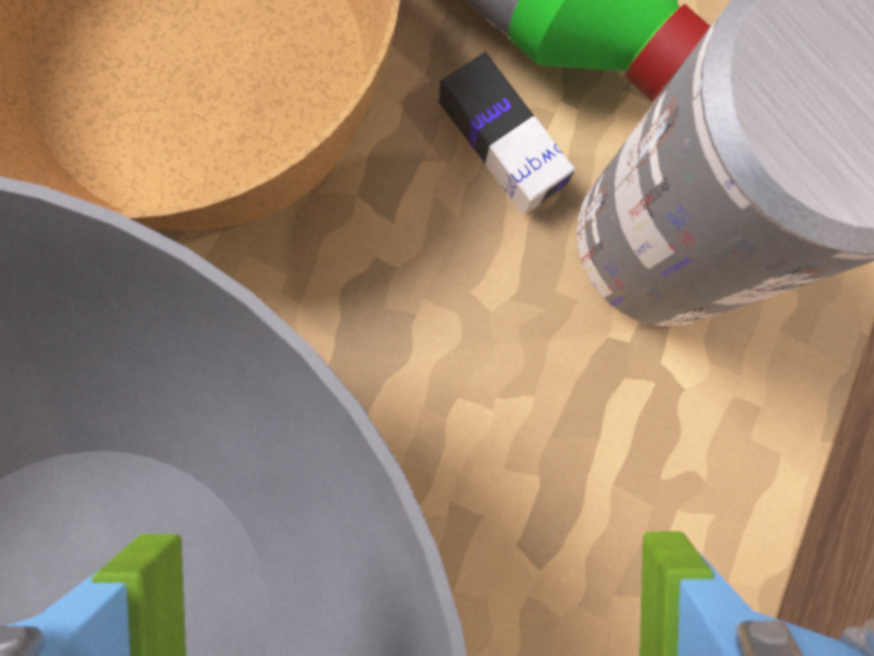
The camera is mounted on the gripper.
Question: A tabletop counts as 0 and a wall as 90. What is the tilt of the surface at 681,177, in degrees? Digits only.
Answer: 90

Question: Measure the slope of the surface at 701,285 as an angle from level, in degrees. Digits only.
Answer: 90

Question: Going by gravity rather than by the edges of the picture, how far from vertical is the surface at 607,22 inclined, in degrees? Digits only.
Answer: 34

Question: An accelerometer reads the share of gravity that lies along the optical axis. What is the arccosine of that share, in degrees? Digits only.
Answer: 7

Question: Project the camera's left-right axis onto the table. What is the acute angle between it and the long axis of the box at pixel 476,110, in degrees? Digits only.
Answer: 54

